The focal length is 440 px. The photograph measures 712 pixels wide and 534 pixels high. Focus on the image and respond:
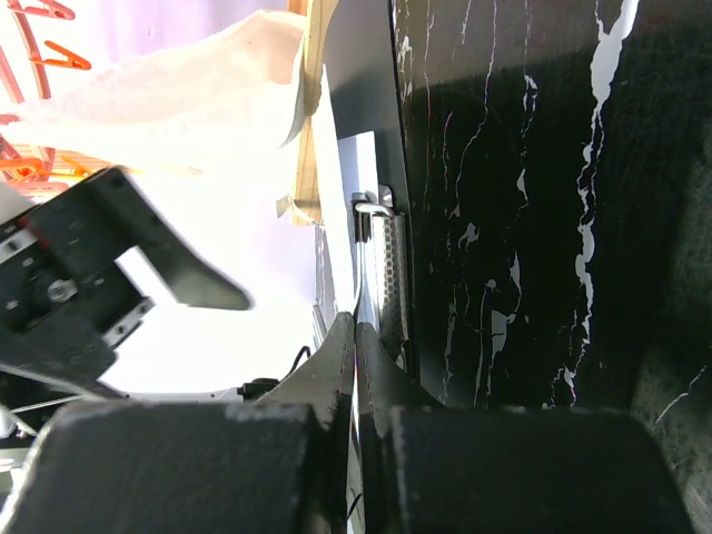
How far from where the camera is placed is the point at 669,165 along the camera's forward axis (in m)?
0.103

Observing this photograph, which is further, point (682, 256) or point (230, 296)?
point (230, 296)

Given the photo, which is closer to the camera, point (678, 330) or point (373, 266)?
point (678, 330)

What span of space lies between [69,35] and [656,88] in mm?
901

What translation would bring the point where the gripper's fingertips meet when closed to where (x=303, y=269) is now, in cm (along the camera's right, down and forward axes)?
(-12.0, -2.4, 78.0)

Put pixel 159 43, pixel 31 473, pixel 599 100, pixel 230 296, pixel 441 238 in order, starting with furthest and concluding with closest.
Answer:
pixel 159 43
pixel 230 296
pixel 441 238
pixel 599 100
pixel 31 473

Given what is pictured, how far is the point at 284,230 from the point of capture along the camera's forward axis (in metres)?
0.894

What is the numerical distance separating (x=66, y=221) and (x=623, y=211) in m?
0.277

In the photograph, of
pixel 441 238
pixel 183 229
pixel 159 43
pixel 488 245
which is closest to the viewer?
pixel 488 245

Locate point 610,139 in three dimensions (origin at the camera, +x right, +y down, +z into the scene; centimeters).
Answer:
(7.0, -3.7, 12.0)

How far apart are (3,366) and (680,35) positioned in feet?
0.918

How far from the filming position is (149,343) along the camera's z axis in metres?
0.905

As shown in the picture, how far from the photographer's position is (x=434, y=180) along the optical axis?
0.247 meters

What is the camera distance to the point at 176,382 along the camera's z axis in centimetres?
94.4

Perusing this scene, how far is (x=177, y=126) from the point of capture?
1.464ft

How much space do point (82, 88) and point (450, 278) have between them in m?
0.430

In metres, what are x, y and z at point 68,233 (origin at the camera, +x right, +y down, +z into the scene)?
(-0.170, -0.023, 0.252)

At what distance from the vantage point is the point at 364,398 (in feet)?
0.271

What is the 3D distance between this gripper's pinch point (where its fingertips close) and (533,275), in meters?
0.068

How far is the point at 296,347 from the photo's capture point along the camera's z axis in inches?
38.96

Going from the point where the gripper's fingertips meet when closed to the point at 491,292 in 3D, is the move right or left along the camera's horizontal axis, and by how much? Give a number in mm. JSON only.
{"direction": "right", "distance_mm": 59}

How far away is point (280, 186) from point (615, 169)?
23.05 inches

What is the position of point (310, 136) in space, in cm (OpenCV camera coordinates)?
(-5.7, -15.6, 50.2)

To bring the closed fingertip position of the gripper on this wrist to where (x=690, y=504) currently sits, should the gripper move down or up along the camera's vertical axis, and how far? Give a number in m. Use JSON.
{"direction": "down", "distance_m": 0.035}

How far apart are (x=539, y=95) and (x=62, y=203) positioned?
0.256 m

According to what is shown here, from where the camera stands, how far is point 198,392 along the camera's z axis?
961 mm

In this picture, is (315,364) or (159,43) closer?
(315,364)
